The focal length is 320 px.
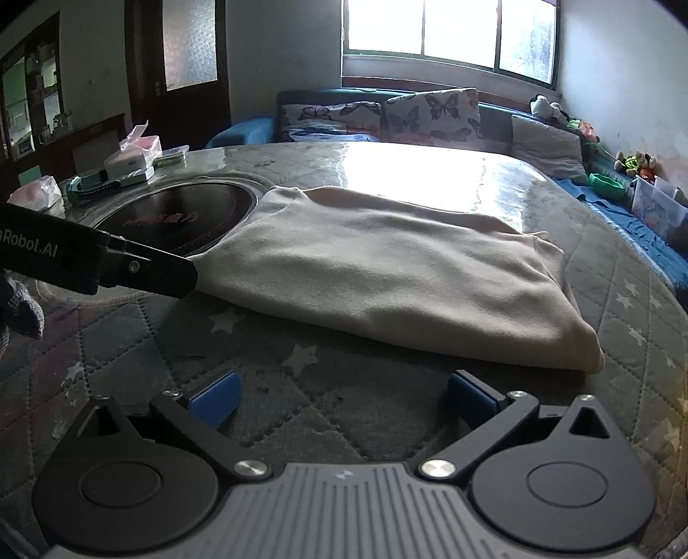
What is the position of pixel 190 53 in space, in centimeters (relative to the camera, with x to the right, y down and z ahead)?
(-125.1, -198.4, 179.8)

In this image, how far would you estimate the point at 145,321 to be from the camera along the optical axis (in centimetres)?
18.9

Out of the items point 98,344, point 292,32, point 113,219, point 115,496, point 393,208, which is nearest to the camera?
point 115,496

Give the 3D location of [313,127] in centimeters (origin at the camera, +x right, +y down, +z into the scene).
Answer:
(-18.1, -99.9, 168.6)

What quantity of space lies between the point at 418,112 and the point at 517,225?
5.752 feet

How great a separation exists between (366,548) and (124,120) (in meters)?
2.91

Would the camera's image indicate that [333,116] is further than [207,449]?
Yes

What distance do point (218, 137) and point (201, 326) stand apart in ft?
4.71

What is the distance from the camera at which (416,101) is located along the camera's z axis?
1661mm

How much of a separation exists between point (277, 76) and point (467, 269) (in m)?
2.18

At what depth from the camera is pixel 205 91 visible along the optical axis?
1.93 m

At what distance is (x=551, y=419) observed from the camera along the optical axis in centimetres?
7.3

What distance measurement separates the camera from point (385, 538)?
3.9cm

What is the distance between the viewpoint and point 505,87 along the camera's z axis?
2155 millimetres

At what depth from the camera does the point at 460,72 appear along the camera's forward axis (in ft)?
6.97

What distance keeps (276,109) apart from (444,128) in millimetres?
1118

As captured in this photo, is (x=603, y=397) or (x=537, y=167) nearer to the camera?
(x=603, y=397)

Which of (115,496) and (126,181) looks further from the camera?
(126,181)

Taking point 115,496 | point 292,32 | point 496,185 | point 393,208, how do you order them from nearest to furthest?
point 115,496, point 393,208, point 496,185, point 292,32

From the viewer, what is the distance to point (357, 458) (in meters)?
0.13

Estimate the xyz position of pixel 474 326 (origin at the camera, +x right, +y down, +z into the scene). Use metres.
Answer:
(0.069, 0.016, 0.159)

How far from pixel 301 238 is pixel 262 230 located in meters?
0.03

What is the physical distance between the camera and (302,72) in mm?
1728
